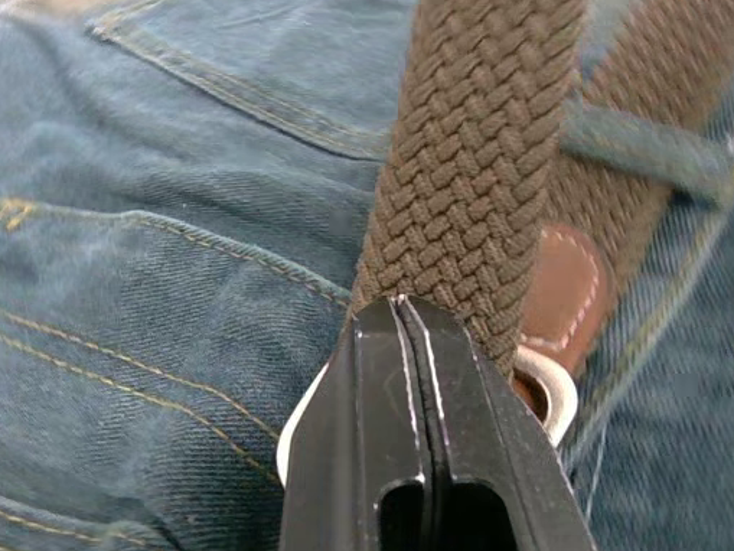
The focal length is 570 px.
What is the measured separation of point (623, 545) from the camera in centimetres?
9.8

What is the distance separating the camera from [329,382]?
72 mm

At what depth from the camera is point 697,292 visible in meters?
0.117

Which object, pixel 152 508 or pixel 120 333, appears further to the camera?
pixel 120 333

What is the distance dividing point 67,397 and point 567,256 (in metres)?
0.108

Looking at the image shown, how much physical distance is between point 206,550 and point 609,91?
0.129m

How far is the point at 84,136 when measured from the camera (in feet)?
0.589

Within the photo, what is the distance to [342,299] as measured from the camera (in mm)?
120

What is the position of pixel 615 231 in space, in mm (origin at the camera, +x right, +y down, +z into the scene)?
(50, -9, 116)

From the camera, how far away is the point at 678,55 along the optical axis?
0.449 ft

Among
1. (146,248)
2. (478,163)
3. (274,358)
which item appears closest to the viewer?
(478,163)

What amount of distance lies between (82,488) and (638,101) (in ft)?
0.476

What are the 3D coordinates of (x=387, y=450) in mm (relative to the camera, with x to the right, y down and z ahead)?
(2, 19, 61)

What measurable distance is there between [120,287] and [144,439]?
4.1cm

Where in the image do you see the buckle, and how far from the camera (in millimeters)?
(547,394), 91 millimeters

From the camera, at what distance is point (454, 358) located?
7.4 cm

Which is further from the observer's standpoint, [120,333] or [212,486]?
[120,333]

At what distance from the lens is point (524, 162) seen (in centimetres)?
9.2
